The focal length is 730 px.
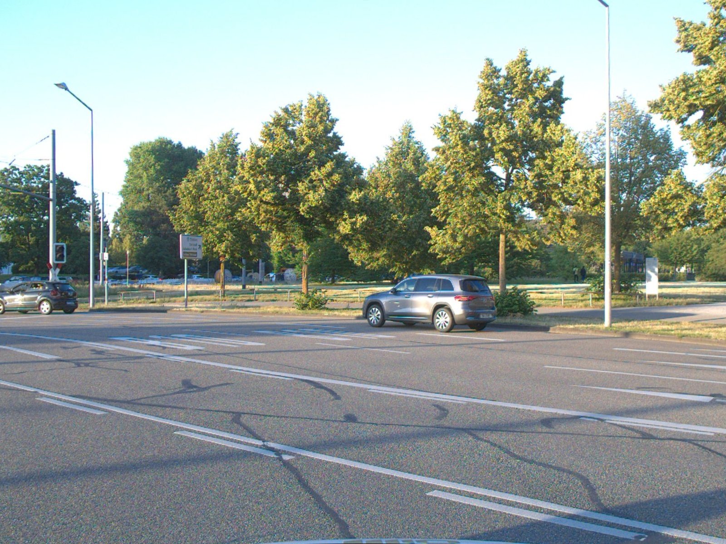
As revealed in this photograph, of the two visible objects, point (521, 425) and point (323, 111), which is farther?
point (323, 111)

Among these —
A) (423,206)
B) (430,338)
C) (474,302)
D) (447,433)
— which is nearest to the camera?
(447,433)

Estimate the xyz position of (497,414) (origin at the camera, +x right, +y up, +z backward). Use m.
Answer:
(1.52, -1.54, -8.33)

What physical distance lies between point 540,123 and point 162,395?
19848mm

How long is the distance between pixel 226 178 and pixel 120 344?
28.4 m

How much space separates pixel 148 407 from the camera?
846 cm

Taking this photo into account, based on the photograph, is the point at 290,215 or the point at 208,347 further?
the point at 290,215

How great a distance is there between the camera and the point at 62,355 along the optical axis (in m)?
14.1

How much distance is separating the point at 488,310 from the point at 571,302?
1382cm

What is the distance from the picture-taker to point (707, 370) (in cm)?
1281

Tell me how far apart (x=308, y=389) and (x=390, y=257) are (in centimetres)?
2882

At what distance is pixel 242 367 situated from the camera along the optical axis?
40.6ft

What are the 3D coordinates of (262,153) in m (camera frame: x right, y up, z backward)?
(-4.34, 4.94, -31.82)

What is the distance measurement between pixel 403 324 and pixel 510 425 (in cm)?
1681

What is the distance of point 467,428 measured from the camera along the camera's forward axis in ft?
24.5

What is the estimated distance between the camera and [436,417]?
26.6 ft

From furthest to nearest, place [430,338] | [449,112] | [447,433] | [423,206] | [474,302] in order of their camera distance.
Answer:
[423,206], [449,112], [474,302], [430,338], [447,433]

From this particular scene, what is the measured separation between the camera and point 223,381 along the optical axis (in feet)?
34.6

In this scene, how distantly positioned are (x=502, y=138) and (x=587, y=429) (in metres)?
18.2

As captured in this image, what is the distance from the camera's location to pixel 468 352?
50.2 feet

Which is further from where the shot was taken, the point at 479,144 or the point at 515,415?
the point at 479,144

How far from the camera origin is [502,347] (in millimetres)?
16838

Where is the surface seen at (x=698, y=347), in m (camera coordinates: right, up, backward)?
(7.86, -1.70, -17.20)
